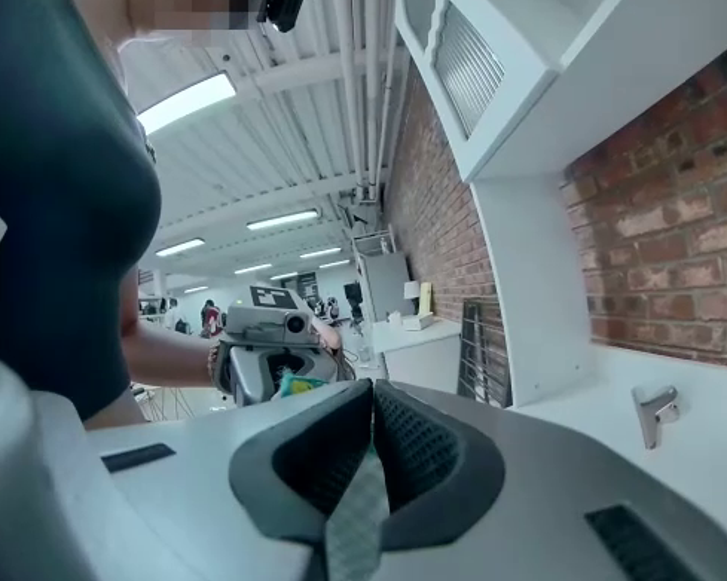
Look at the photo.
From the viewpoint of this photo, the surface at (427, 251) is 191 cm away.
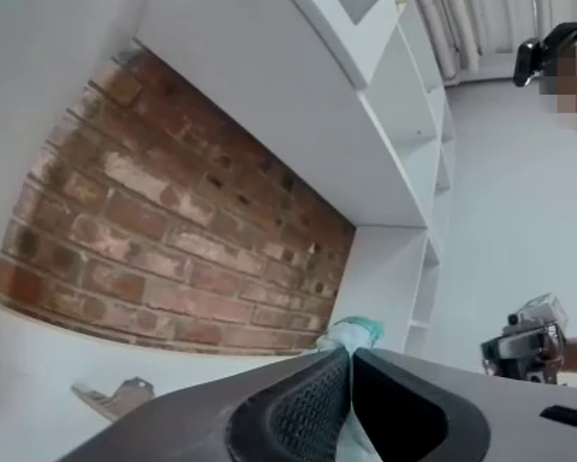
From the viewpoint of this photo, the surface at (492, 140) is 79 cm away.
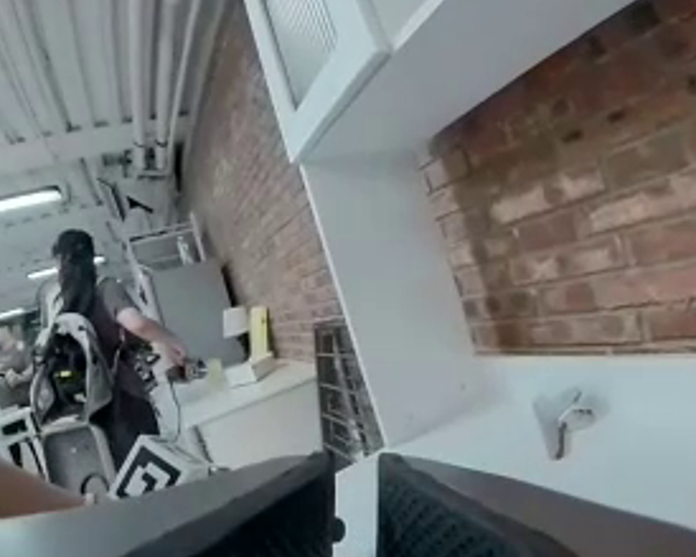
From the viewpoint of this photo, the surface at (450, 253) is 82 cm away.
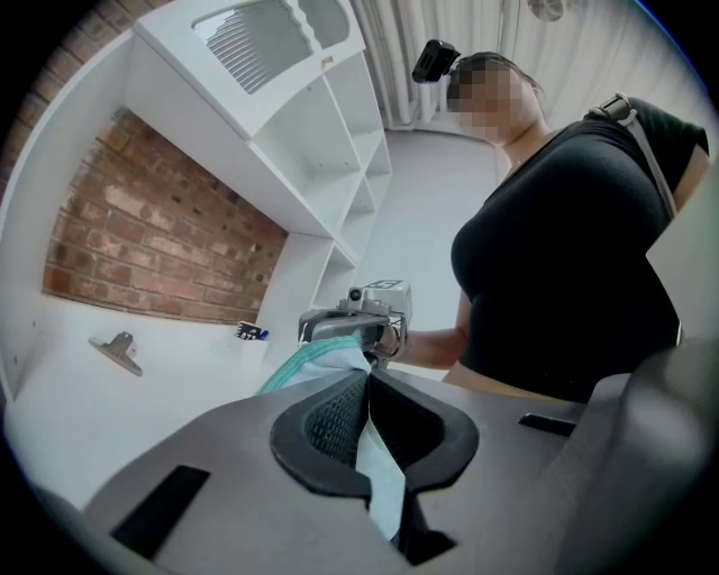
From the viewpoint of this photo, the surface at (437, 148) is 114 cm away.
